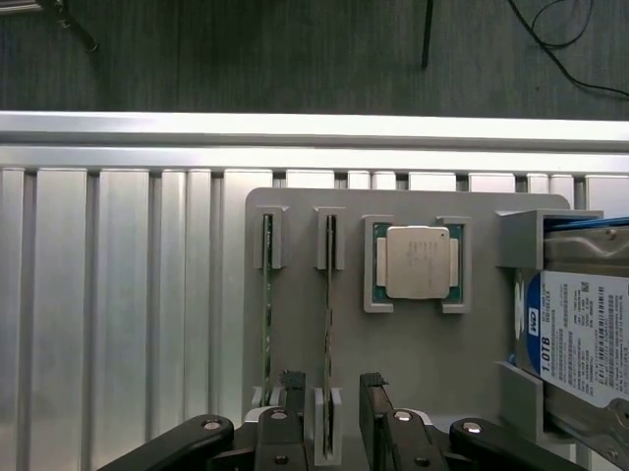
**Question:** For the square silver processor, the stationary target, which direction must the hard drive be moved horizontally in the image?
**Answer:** left

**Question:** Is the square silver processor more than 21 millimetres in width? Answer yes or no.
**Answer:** Yes.

